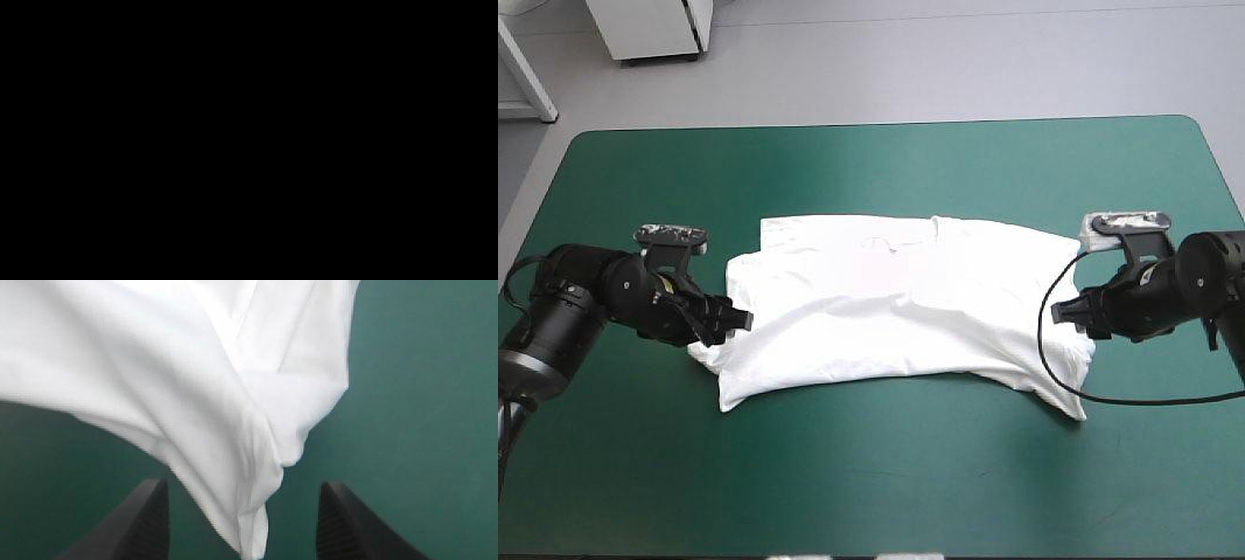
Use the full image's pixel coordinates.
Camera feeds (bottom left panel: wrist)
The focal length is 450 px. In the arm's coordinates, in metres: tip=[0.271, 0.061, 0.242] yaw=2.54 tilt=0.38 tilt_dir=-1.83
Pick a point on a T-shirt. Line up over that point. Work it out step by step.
T-shirt: at (129, 314)
Spot straight below the gripper: (268, 456)
Offset right in the image ≈ -0.077 m
Offset up in the image ≈ 0.073 m
Image right, in the arm's axes = (cos(yaw), sin(yaw)) = (cos(2.54), sin(2.54)) = (-0.824, 0.566)
Image up, in the arm's axes = (-sin(yaw), cos(yaw)) = (-0.566, -0.824)
Move = offset right · image right + offset up · image up = -0.077 · (-0.824, 0.566) + 0.073 · (-0.566, -0.824) = (0.022, -0.104) m
Target = tip + move = (0.271, 0.061) + (0.022, -0.104) = (0.293, -0.043) m
Length of the move = √(0.022² + (-0.104)²) = 0.106 m
Lined up before moving (within 0.02 m)? 0.106 ≥ 0.02, so no
